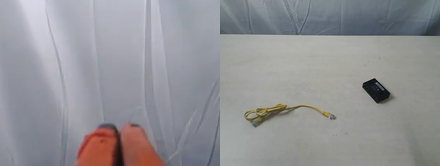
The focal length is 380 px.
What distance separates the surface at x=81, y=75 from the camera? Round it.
79 cm.

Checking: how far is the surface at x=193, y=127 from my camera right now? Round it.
80 cm.

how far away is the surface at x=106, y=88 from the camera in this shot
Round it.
79 cm.

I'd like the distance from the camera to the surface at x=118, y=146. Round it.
10 cm.

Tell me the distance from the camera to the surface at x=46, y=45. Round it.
78 cm.

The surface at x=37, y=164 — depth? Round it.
81 cm.

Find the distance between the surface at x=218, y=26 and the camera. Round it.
77 cm.

